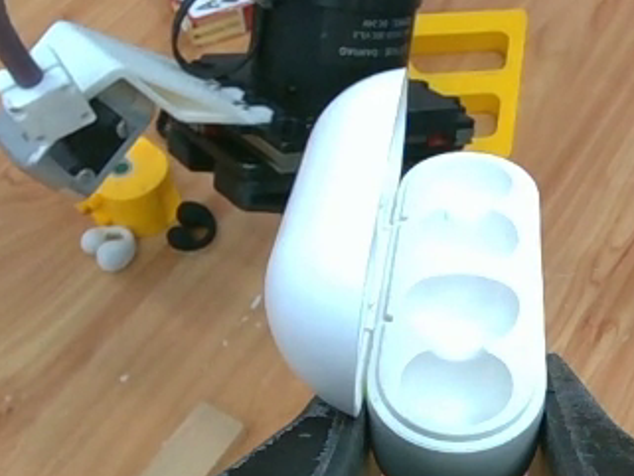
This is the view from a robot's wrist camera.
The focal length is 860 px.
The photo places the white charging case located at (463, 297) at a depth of 116 mm.
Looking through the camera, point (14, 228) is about 471 mm away.
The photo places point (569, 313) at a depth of 411 mm.
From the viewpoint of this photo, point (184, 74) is 291 mm away.
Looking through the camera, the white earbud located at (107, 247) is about 441 mm away.
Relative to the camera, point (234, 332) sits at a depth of 421 mm.
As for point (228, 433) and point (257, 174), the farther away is point (228, 433).
